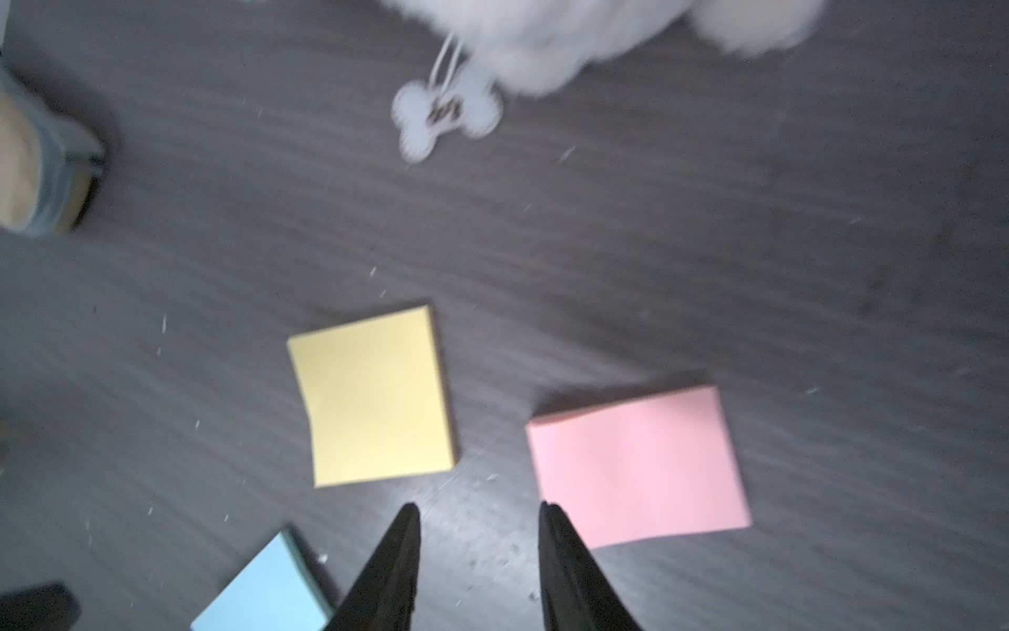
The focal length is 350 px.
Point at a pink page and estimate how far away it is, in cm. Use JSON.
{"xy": [636, 463], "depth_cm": 14.1}
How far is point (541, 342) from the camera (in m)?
0.166
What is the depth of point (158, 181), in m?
0.236
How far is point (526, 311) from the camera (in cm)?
16.7
